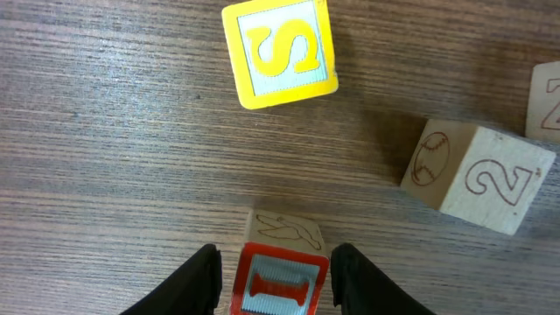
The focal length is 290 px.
If the image were flipped left-to-right, on which side of the line drawing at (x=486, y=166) would the yellow-faced cube at (x=278, y=36) be, right or left? right
Which way does the yellow-faced cube at (x=278, y=36) slide in the picture if it's pulled toward the line drawing, left or right? right
If you cropped rows off the bottom of the photo one at a time, which of the line drawing or the yellow-faced cube at (x=278, y=36) would disappear first? the line drawing
